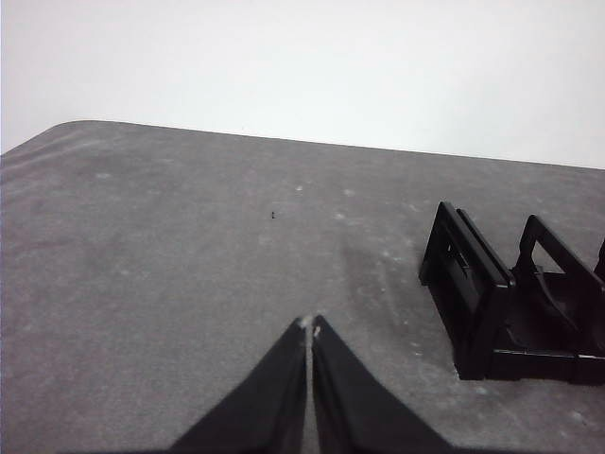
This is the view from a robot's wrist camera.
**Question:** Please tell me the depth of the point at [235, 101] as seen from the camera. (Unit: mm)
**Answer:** It's 701 mm away.

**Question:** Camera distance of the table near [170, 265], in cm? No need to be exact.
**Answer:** It's 37 cm away.

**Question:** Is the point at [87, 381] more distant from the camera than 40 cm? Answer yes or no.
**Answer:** no

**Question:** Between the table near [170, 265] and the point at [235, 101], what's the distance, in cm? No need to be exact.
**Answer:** Best guess: 40 cm.

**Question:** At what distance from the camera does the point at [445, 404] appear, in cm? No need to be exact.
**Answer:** Maybe 28 cm.

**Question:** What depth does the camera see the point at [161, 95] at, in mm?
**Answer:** Looks like 697 mm.

